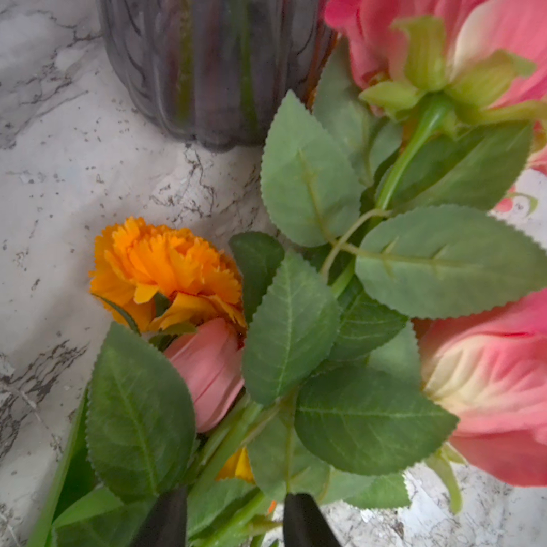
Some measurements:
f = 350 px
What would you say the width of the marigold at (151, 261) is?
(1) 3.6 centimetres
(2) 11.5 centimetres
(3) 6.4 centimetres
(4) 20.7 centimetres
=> 1
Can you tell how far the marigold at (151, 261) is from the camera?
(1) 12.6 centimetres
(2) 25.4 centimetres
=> 1
